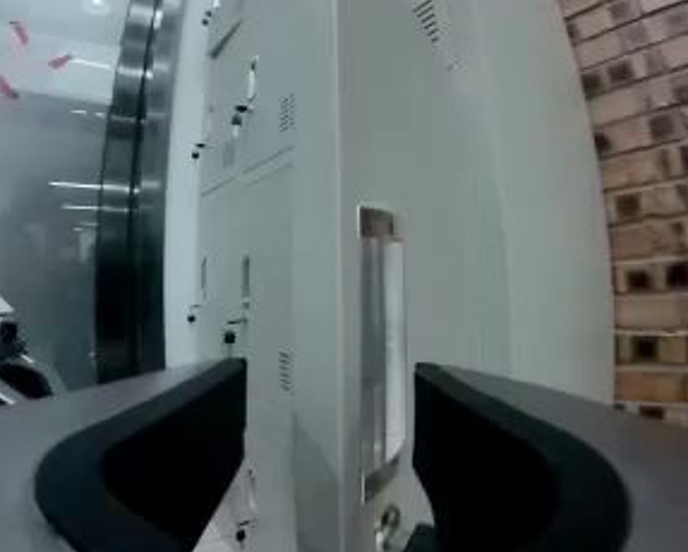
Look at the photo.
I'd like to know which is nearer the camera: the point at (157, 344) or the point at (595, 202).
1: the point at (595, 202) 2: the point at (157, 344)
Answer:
1
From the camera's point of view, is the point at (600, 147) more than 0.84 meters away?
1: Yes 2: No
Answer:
2
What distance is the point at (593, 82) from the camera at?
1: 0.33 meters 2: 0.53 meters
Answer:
2
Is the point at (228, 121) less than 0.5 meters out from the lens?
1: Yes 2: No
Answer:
2
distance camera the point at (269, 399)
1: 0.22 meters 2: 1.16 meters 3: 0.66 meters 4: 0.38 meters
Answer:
3
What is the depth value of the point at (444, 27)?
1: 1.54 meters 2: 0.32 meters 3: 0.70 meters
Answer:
2
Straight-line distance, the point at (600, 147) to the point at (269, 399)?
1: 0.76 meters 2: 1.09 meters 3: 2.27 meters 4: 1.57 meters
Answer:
1
